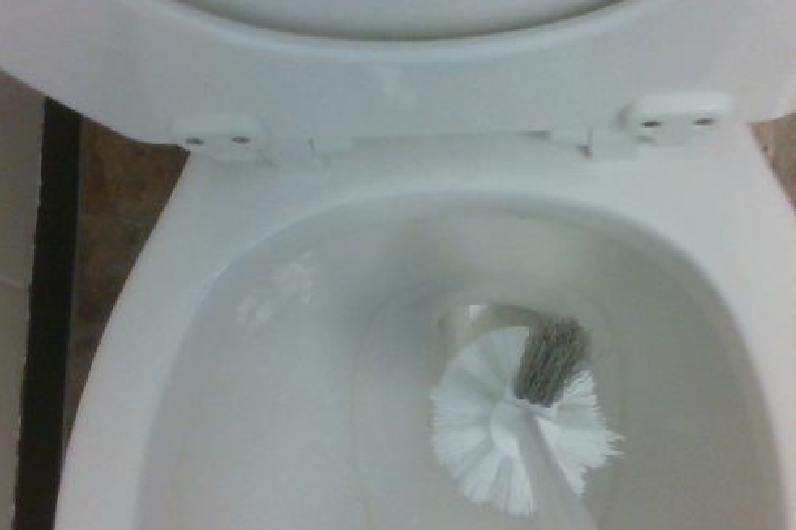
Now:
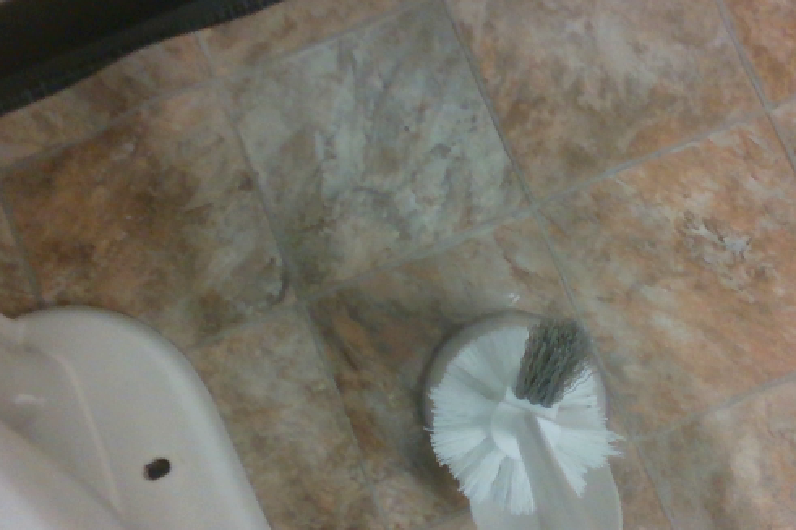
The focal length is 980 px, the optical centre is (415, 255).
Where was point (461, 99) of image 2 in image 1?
out of view
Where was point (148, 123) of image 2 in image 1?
out of view
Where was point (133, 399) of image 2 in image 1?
hidden
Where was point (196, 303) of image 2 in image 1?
hidden
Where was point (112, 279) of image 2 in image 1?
hidden
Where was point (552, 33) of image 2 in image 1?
out of view
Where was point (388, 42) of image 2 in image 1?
out of view
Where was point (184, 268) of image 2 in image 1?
hidden
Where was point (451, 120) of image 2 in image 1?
out of view
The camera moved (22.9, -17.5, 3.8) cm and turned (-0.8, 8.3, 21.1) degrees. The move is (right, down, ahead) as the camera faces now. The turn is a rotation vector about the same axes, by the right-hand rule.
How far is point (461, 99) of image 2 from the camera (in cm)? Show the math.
Same point in image 1: out of view, so can't triangulate
Estimated depth ≈ 79.1 cm
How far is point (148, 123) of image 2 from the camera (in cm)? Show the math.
Same point in image 1: out of view, so can't triangulate
Estimated depth ≈ 80.4 cm
